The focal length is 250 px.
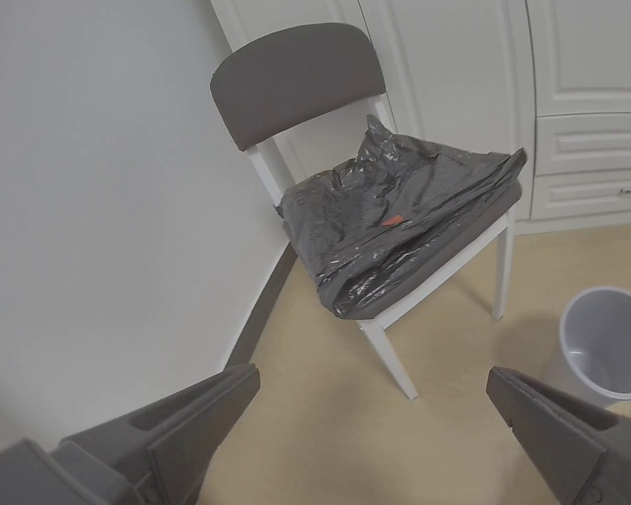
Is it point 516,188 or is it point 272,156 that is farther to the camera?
point 272,156

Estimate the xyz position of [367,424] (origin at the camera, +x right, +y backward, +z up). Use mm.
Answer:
(114, -560, -441)

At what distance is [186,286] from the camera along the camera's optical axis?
0.741 metres

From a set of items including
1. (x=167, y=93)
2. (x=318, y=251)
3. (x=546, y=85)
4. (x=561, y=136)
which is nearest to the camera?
(x=318, y=251)

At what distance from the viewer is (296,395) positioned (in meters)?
0.713

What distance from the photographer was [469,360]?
546mm

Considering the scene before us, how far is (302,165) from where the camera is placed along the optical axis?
0.844 metres

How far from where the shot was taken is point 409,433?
19.55 inches

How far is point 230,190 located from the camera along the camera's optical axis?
3.016 feet

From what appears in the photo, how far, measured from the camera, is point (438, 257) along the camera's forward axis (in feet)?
1.006

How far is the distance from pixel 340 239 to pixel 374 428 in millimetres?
513

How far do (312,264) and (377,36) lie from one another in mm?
598

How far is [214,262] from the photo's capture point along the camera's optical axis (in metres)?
0.839

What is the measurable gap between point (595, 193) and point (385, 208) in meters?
0.803

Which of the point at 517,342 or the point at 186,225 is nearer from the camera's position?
the point at 517,342

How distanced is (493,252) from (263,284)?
883 mm

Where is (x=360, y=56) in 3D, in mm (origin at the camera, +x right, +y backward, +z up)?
(84, -490, 457)

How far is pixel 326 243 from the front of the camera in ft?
1.089

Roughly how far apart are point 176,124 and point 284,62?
45.5cm

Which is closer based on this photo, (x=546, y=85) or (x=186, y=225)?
(x=546, y=85)

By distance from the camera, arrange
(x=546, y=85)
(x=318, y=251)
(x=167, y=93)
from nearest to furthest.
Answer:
(x=318, y=251), (x=546, y=85), (x=167, y=93)

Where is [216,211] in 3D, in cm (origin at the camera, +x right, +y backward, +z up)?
(-34.3, -86.1, 13.7)

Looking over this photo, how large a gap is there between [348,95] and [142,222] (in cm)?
61.9
